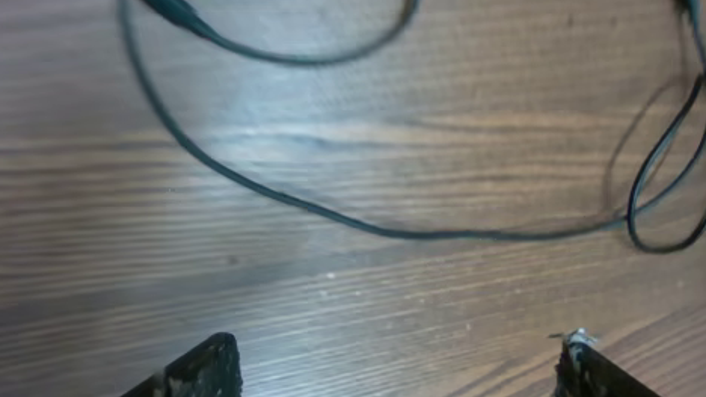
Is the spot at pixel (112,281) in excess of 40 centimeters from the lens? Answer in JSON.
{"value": false}
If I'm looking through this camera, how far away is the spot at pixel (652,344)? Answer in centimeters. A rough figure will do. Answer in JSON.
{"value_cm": 36}
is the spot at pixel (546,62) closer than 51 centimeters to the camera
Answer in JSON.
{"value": true}
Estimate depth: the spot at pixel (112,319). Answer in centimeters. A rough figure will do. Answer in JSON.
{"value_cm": 25}
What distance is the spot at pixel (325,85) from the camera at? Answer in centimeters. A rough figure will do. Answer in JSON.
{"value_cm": 26}
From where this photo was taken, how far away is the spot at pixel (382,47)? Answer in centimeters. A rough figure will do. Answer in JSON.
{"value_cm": 27}
